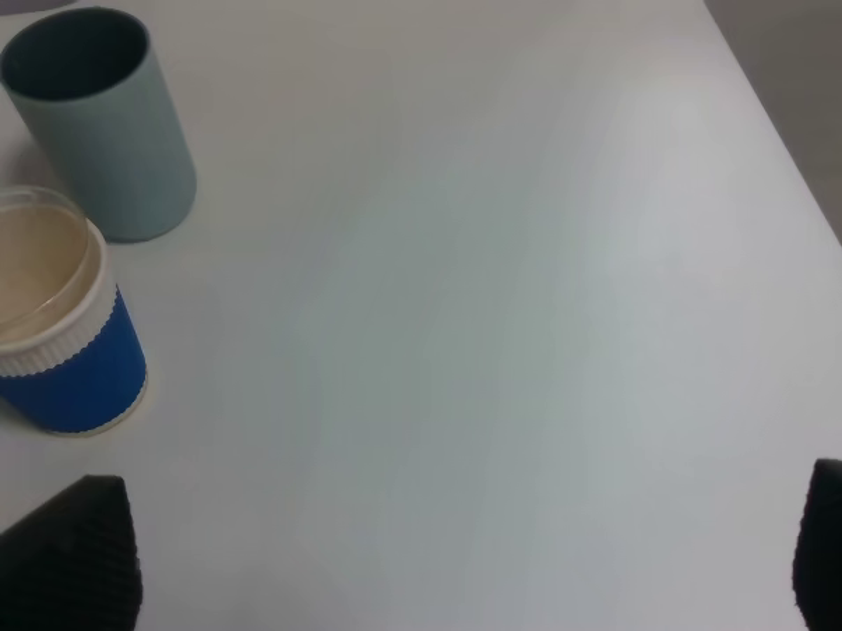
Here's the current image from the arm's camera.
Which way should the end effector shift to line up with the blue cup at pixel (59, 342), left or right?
left

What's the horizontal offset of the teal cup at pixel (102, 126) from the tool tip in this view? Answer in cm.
16.0 centimeters to the left

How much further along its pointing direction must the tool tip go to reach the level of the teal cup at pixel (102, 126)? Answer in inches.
11.7 inches

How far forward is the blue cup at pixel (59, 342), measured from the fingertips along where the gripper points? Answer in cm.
20.0 centimeters

